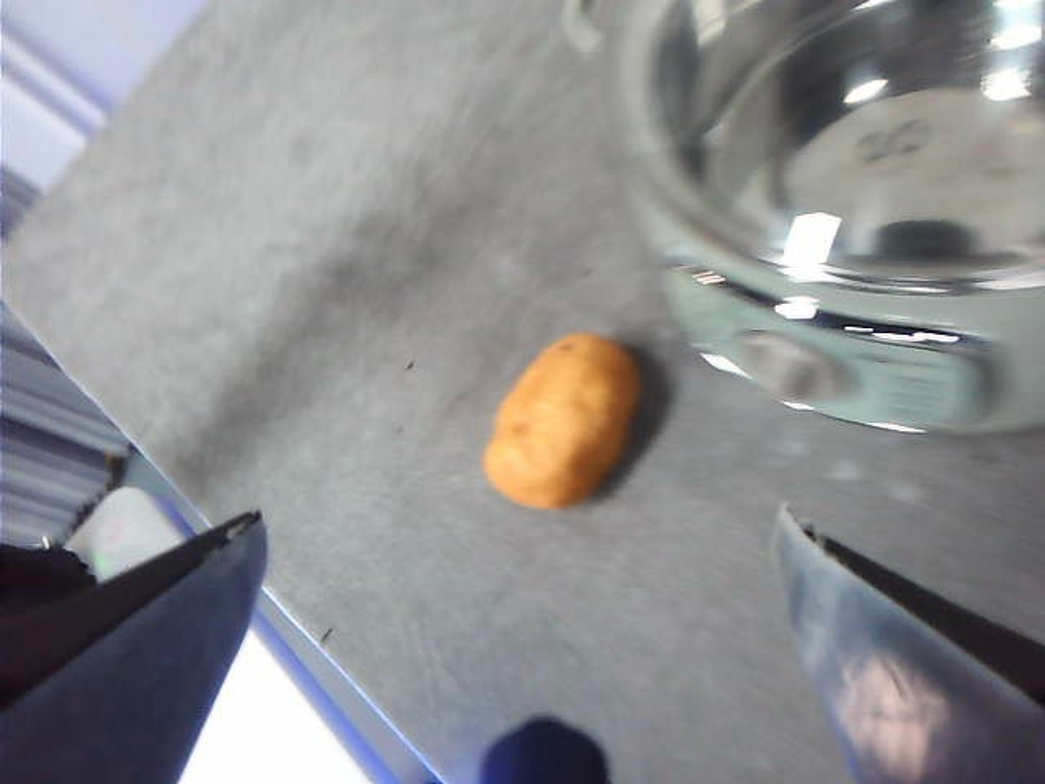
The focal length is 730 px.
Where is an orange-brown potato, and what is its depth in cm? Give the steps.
Position in the image: (564, 417)
Edges: (511, 499), (620, 346)
Apparent size = sqrt((620 - 511)^2 + (499 - 346)^2) = 188 px
Real size: about 9.2 cm
Depth = focal length * real size / apparent size = 730 * 9.2 / 188 = 35.7 cm
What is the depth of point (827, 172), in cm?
37.9
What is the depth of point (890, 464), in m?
0.32
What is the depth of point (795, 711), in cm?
30.2
